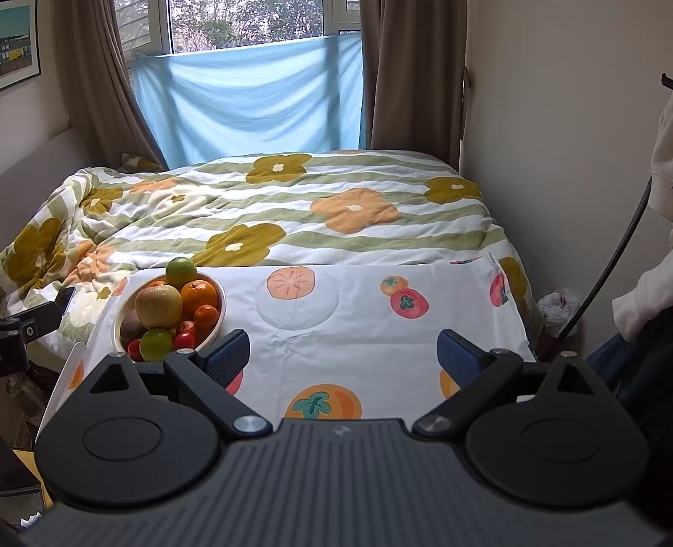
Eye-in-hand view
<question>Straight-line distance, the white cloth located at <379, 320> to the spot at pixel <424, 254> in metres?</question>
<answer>0.438</answer>
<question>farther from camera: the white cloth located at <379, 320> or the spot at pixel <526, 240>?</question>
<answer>spot at pixel <526, 240></answer>
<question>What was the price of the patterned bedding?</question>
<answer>Cannot be determined from the photo.</answer>
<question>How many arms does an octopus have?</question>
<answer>An octopus has eight arms.</answer>
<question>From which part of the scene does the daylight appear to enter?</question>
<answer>The daylight appears to enter through the window at the back of the room.</answer>
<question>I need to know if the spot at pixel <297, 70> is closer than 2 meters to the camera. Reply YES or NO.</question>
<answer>YES</answer>
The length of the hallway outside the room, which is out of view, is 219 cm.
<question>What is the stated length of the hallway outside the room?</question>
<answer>The stated length of the hallway is 219 cm.</answer>
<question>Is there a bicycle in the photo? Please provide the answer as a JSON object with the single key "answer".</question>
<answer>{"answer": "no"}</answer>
